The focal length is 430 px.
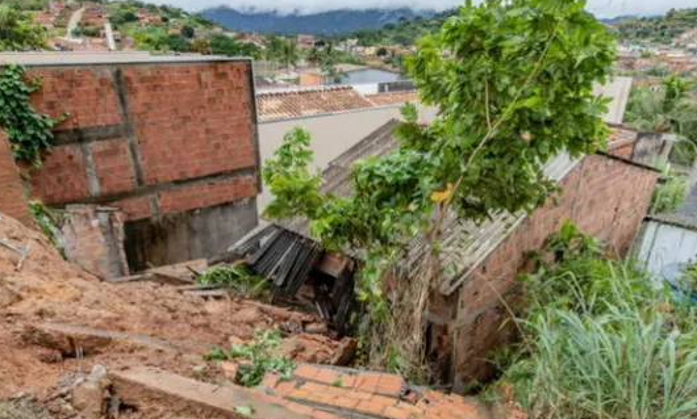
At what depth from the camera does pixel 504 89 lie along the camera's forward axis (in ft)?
10.2

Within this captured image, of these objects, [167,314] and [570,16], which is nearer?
[570,16]

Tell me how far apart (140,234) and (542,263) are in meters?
6.56

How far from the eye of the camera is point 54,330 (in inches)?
101

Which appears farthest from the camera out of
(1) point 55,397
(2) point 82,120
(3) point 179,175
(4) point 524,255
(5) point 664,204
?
(5) point 664,204

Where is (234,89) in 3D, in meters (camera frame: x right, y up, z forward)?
(-2.13, 2.23, 8.30)

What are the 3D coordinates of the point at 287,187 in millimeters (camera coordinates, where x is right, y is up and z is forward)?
(-605, 216, 4351)

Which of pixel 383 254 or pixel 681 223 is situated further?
pixel 681 223

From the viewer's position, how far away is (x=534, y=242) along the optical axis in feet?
18.6

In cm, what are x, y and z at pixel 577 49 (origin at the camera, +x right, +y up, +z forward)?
(146, 102, 277)

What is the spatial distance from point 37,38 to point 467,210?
59.4ft

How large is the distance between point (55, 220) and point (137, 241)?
78.6 inches

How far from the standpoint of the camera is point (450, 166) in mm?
3509

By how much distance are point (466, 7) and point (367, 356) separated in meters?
3.25

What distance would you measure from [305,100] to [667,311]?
13772 mm

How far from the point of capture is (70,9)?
5332 centimetres

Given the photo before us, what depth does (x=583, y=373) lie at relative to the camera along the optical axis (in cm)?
206

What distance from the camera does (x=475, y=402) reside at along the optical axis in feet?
10.6

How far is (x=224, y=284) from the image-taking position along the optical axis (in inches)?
219

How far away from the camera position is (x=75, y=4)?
59055 mm

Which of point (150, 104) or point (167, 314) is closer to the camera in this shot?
point (167, 314)

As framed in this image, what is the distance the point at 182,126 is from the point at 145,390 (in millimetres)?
6345

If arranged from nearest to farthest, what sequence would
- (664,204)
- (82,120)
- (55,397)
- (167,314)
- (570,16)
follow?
(55,397)
(570,16)
(167,314)
(82,120)
(664,204)
